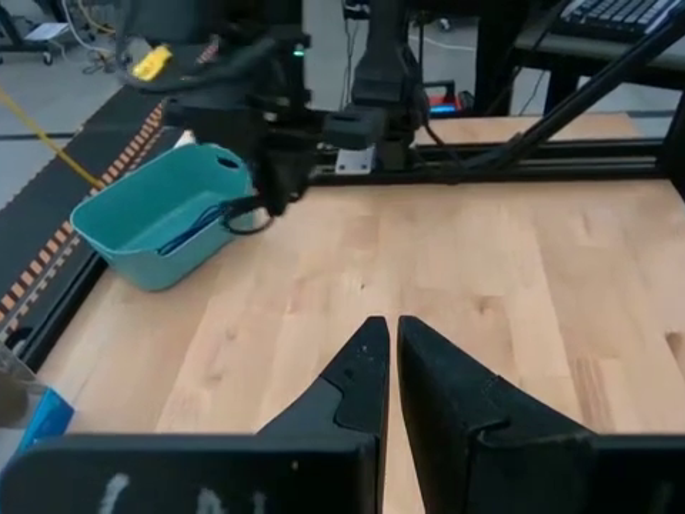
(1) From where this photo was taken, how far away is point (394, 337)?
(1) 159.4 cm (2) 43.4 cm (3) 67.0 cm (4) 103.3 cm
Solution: 2
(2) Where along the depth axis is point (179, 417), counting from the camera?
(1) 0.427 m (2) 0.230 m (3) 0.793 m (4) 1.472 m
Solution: 1
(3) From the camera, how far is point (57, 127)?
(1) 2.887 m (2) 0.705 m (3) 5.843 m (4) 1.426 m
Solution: 1
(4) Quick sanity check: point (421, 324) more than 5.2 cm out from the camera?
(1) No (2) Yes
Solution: 2
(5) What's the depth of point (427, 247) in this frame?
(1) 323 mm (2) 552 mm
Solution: 2
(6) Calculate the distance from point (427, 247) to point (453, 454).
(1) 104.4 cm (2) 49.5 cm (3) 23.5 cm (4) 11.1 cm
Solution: 2
